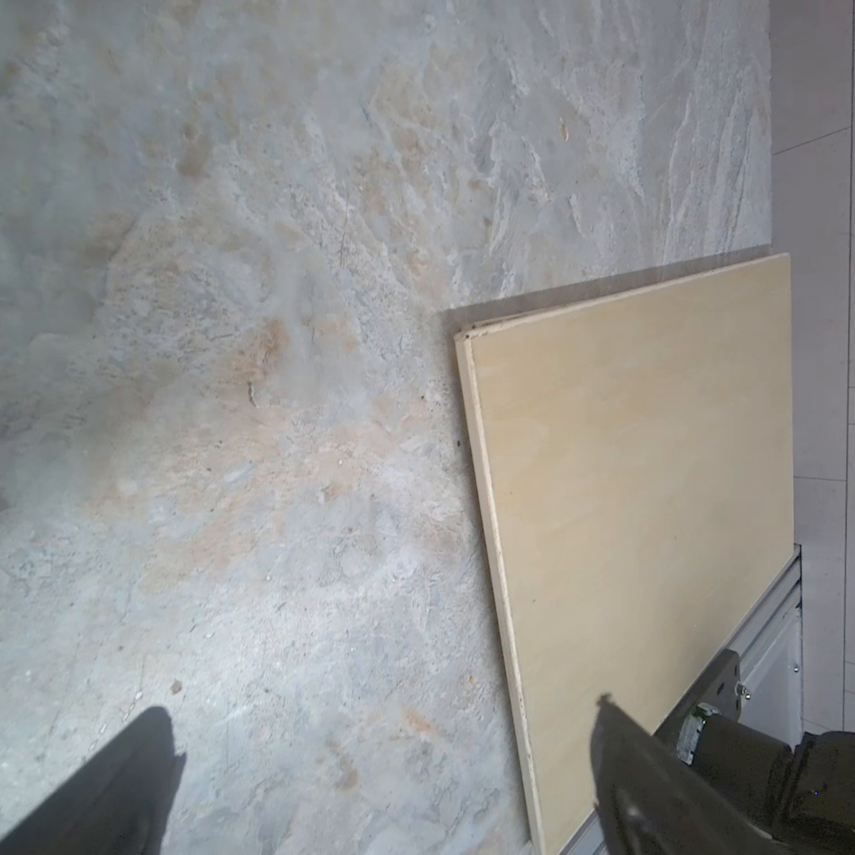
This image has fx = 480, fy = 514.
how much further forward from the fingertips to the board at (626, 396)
around 0.222 m
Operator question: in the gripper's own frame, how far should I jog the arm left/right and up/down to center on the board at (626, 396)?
0.152 m to the right, then 0.024 m down
